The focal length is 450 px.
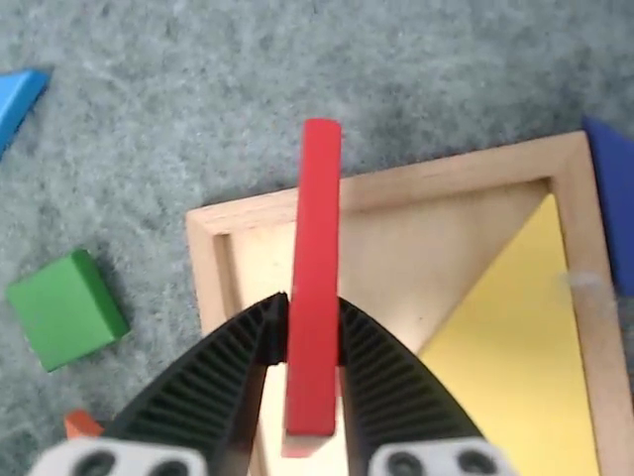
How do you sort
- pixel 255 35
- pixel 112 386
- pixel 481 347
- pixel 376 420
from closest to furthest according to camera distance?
pixel 376 420
pixel 481 347
pixel 255 35
pixel 112 386

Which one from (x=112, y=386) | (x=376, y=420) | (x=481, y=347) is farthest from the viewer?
(x=112, y=386)

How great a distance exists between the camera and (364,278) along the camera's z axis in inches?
5.53

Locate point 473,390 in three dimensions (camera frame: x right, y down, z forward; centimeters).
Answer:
(4.2, 4.4, 12.9)

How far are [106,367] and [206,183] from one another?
82mm

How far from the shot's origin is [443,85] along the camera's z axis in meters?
0.134

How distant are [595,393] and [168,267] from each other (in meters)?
0.140

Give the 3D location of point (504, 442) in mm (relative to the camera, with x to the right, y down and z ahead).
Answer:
(50, 58, 127)

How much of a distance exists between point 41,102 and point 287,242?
118 mm

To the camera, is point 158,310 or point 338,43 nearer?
point 338,43

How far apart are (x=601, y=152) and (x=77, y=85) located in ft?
0.591

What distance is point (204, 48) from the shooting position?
0.156 metres

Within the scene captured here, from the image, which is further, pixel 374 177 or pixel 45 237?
pixel 45 237

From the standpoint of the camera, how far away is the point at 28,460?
0.184m

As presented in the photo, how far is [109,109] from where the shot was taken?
169 millimetres

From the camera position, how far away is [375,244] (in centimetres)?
13.9

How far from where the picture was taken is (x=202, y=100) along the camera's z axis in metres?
0.157

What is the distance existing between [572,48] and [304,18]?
80 mm

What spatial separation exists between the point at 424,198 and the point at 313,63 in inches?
2.25

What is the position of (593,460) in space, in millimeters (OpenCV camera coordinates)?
(72, 60, 120)

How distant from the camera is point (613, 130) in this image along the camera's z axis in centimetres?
12.0

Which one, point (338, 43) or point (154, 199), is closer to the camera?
point (338, 43)

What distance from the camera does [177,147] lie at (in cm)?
16.1
